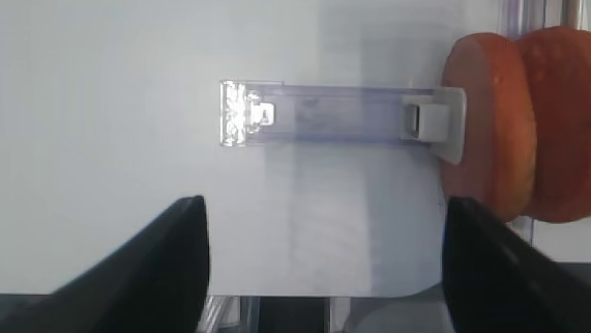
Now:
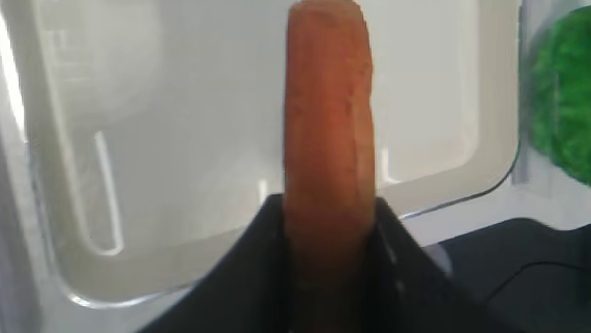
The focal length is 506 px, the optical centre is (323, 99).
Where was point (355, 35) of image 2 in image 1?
moved
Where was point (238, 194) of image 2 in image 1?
out of view
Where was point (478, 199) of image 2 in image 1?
out of view
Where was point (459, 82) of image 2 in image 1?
out of view
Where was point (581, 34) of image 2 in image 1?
out of view
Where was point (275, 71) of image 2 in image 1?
out of view
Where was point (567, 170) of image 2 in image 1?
out of view
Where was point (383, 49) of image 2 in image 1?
out of view
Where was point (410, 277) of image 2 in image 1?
on the gripper
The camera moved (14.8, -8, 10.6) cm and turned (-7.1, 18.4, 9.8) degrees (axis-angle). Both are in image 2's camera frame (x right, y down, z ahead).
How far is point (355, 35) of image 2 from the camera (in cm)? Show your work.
In image 1: it moved, so can't triangulate
Depth by eye: about 10.2 cm
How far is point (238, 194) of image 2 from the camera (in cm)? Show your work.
In image 1: out of view, so can't triangulate
Depth by eye: about 26.4 cm
